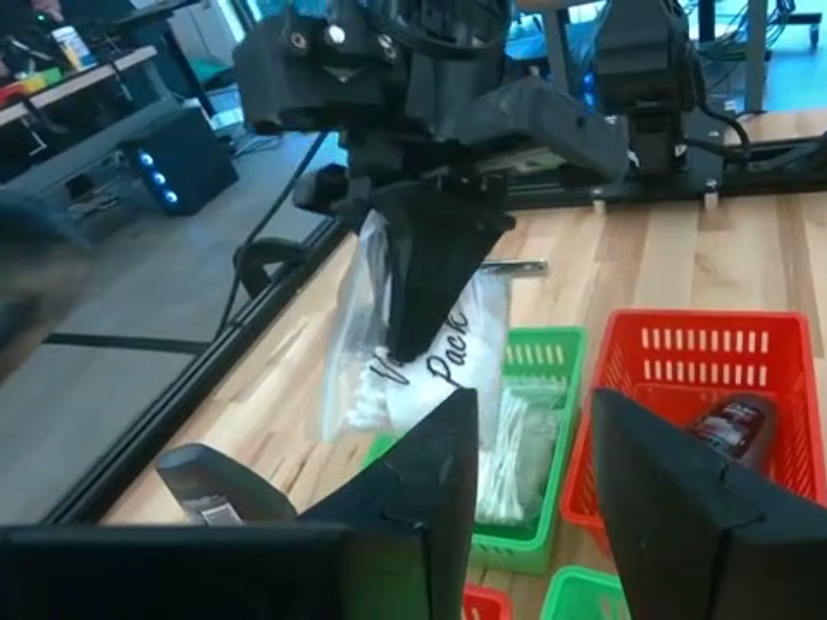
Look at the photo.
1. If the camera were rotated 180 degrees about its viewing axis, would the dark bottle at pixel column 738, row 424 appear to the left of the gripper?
yes
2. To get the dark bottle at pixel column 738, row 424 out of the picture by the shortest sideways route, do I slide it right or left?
right
